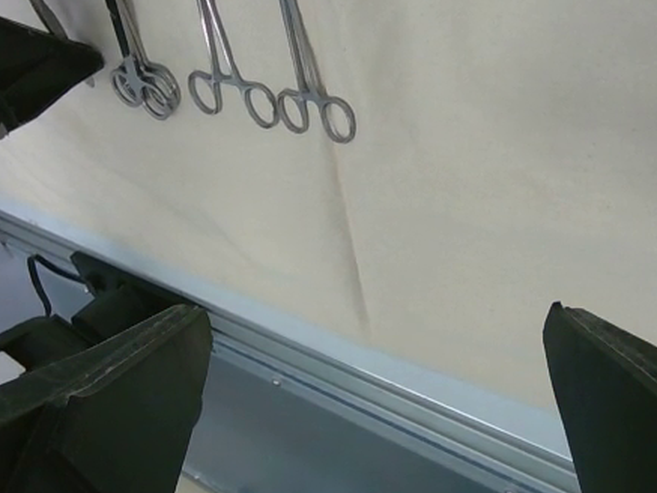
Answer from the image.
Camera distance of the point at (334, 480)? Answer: 66.9 centimetres
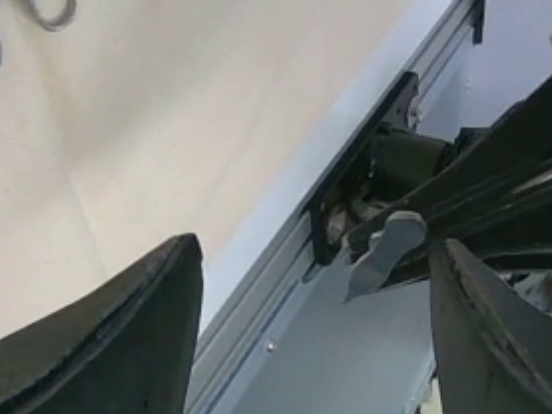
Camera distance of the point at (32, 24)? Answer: 28.0 centimetres
